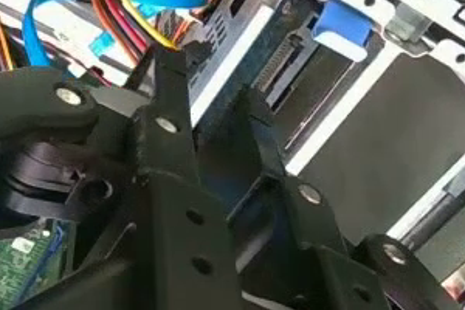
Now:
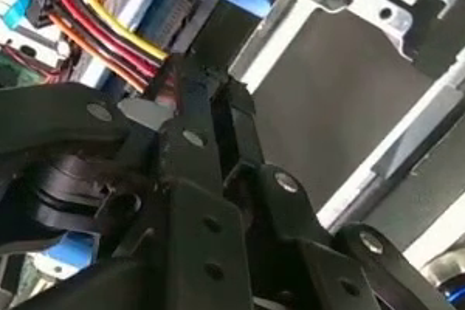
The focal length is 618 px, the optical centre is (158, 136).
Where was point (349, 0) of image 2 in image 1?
[430, 47]
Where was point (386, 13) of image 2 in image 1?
[461, 58]
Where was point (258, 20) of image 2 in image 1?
[350, 63]
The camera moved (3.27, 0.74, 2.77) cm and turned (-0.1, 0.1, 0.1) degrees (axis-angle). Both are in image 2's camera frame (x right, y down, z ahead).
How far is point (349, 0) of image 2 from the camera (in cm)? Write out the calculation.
In image 1: (430, 47)
Lens distortion: small
Corrected for the turn = (430, 47) rotated by (0.1, -0.1, -0.1) degrees = (429, 45)
Disparity in x = 429 - 349 = 80 px
Pixels from centre = 429 - 158 = 271 px
Depth = (focal length * move right - pixels from centre * move ahead) / disparity = (618 * 3.27 - 271 * 2.77) / 80 = (2020.86 - 750.67) / 80 = 1270.19 / 80 = 15.9 cm
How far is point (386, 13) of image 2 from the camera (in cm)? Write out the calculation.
In image 1: (461, 58)
Lens distortion: small
Corrected for the turn = (461, 58) rotated by (0.1, -0.1, -0.1) degrees = (460, 56)
Disparity in x = 460 - 386 = 74 px
Pixels from centre = 460 - 158 = 302 px
Depth = (focal length * move right - pixels from centre * move ahead) / disparity = (618 * 3.27 - 302 * 2.77) / 74 = (2020.86 - 836.54) / 74 = 1184.32 / 74 = 16.0 cm
